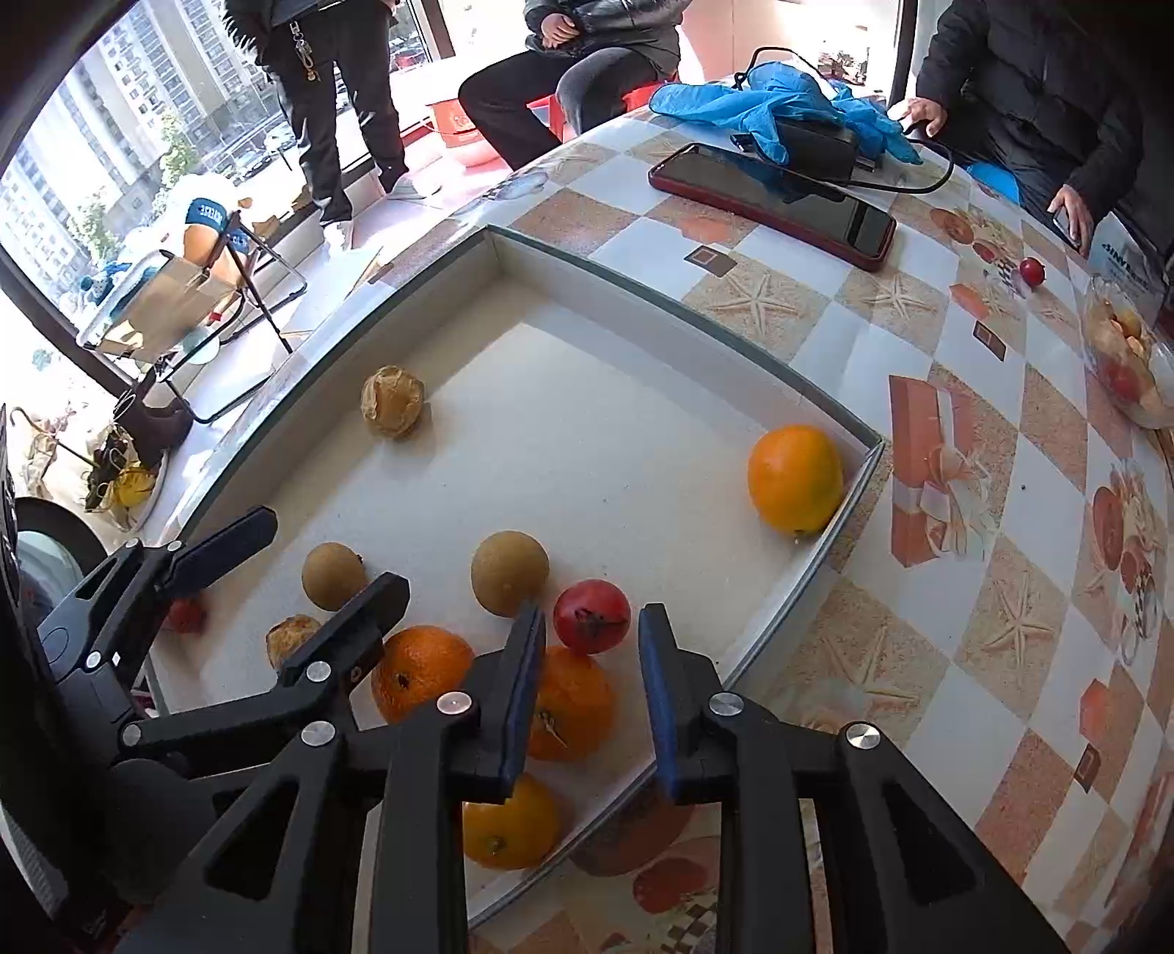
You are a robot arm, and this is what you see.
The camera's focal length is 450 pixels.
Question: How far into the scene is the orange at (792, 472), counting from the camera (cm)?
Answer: 13.3 centimetres

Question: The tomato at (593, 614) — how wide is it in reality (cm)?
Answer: 2.0 centimetres

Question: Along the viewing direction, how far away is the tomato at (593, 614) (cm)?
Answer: 11.2 centimetres

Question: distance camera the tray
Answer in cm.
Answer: 18.1 centimetres

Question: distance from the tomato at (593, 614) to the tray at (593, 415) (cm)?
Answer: 9.4 centimetres

